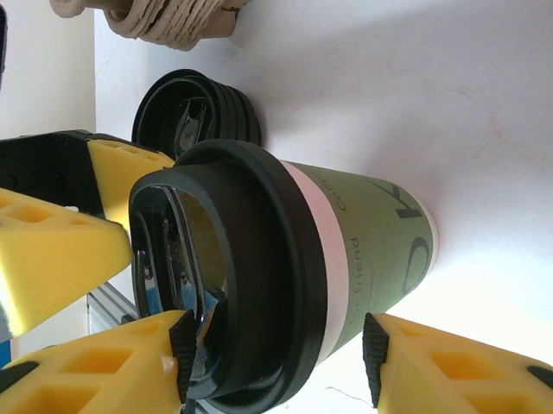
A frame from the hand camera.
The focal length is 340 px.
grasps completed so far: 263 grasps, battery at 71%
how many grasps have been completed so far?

263 grasps have been completed so far.

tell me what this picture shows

a close view of a gripper with yellow fingers around a lidded green cup, with more black lids and a twine-wrapped object nearby.

The loose black lid located at (194, 108) and point (422, 24): which is further from the camera?

The loose black lid located at (194, 108) lies farther out.

Which sits closer to the camera, point (541, 168) or point (69, 197), in this frame?

Pretty sure it's point (541, 168).

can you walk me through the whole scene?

a green paper cup with a pink band and a black lid sits between yellow gripper fingers on a white surface. a stack of black lids is just behind it, and something wrapped in brown twine is at the top edge. the whole view looks turned on its side.

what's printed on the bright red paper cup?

the cup is green, not red

In terms of depth, which comes first from the camera: point (15, 345) or point (456, 190)?

The closer one is point (456, 190).

